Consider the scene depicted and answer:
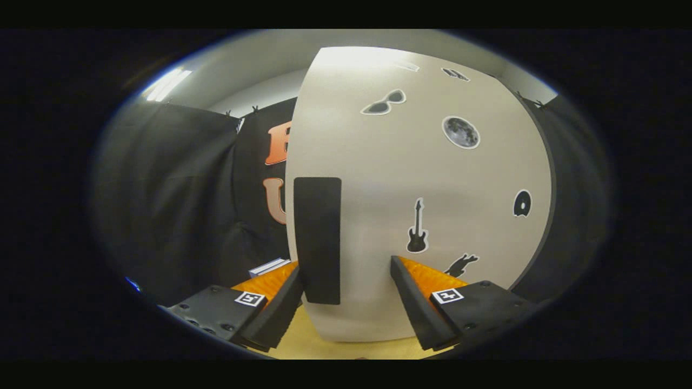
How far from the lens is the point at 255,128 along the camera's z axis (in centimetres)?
88.2

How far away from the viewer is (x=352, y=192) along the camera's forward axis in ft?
0.49

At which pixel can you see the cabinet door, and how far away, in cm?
[432, 178], 14.1 cm

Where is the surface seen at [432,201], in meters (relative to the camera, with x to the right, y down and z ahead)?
(0.071, 0.000, 0.143)

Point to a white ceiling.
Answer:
[259, 59]

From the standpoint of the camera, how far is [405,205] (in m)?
0.15

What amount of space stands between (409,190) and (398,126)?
0.07 meters

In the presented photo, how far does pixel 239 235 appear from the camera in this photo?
80.3cm

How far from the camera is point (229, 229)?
79.5cm

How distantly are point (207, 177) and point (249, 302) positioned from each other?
104.6 centimetres

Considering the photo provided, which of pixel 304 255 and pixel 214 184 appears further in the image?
pixel 214 184

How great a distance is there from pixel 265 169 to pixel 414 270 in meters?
0.86

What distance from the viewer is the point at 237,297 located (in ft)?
0.22

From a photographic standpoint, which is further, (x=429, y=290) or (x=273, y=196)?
(x=273, y=196)

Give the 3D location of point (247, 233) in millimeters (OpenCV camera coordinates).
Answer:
(-549, 193, 820)

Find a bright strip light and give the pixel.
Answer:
[167,86]

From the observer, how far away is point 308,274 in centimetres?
12.4

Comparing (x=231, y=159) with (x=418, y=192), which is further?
(x=231, y=159)

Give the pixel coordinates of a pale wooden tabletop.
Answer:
(308, 340)

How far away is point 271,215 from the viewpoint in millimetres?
767

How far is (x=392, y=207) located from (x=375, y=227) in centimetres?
2.5
